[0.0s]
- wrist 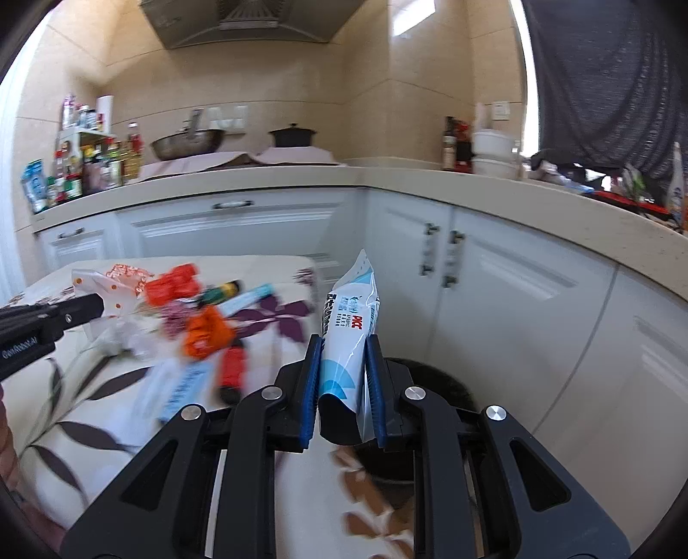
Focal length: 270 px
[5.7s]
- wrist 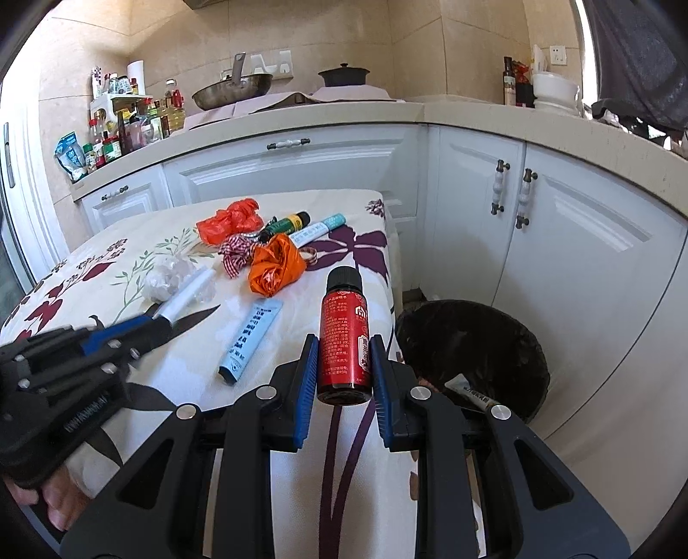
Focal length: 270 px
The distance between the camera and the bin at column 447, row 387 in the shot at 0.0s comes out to 43.6 centimetres.
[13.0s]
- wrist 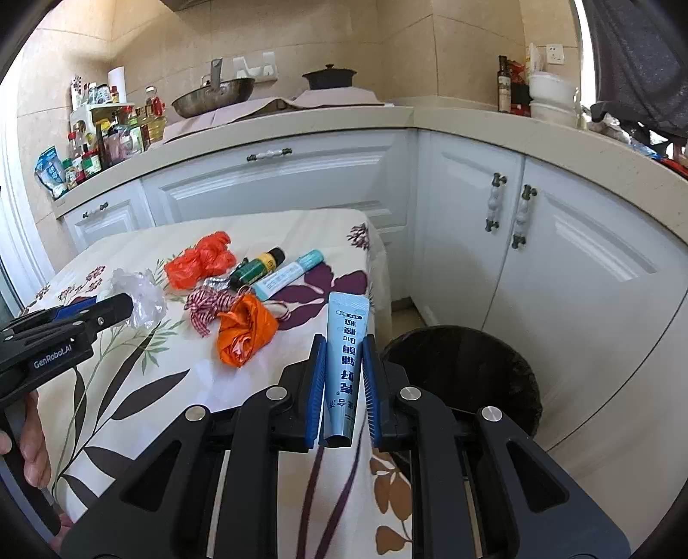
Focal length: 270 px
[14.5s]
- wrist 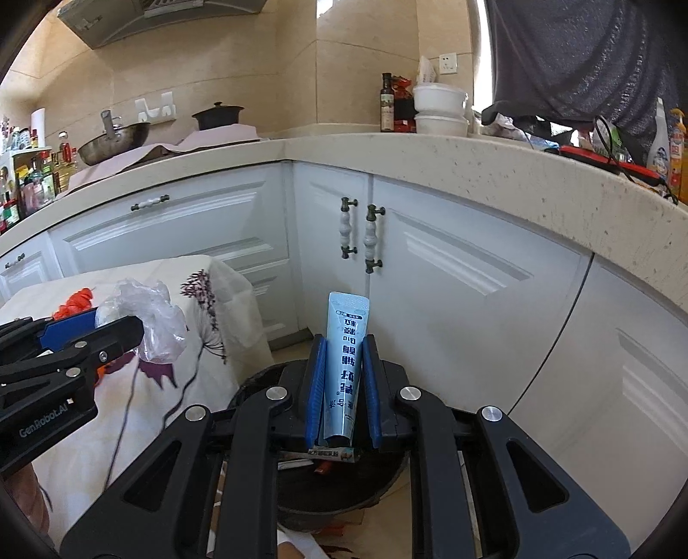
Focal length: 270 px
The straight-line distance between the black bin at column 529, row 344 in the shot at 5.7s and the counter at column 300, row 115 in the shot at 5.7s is 73.1 centimetres.
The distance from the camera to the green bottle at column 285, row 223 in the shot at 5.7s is 29.9 centimetres.
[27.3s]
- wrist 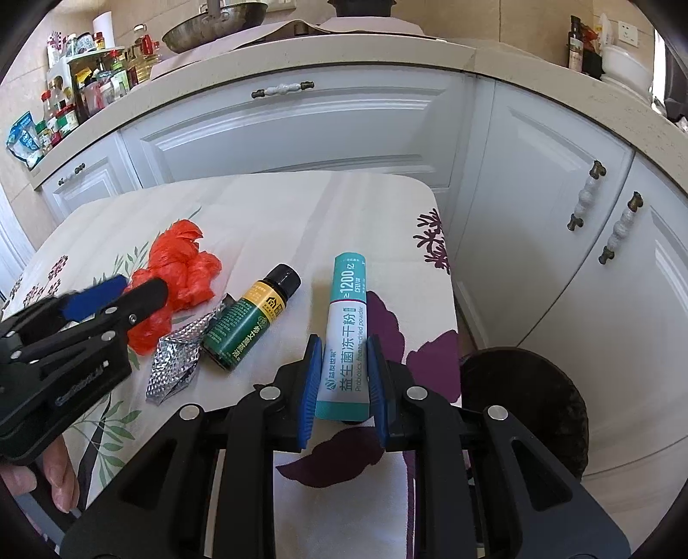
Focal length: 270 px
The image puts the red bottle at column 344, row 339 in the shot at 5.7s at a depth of 11.2 centimetres.
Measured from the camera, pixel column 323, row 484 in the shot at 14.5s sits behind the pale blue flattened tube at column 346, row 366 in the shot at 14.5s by 22.1 centimetres.
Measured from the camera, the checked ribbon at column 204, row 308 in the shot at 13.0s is 21.7 centimetres away.
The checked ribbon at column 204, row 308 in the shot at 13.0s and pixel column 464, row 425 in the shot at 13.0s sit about 22.4 centimetres from each other.
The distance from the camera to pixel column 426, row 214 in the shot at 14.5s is 32.5 centimetres.
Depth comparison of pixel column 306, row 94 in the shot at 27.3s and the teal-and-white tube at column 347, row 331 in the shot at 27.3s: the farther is pixel column 306, row 94 in the shot at 27.3s.
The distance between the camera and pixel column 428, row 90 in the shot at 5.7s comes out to 77.5 centimetres.
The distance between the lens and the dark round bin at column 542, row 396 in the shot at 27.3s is 28.5 centimetres.
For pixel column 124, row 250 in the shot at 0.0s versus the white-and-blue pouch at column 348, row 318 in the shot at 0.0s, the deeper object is pixel column 124, row 250 in the shot at 0.0s.
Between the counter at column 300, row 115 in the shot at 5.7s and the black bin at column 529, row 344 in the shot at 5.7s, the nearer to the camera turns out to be the black bin.
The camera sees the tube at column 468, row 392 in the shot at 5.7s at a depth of 41.3 centimetres.
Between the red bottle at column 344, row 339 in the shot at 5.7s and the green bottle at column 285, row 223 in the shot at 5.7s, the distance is 21.9 centimetres.
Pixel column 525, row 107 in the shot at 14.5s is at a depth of 49.8 centimetres.
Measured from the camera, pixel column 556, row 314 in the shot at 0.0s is 29.8 centimetres away.
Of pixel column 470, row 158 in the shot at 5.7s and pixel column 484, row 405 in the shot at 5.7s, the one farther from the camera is pixel column 470, row 158 in the shot at 5.7s.
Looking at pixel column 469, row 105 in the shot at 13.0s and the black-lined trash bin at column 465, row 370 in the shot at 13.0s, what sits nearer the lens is the black-lined trash bin at column 465, row 370 in the shot at 13.0s.
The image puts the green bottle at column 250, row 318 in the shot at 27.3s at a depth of 13.0 centimetres.
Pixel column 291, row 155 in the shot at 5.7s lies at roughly 67.3 centimetres from the camera.
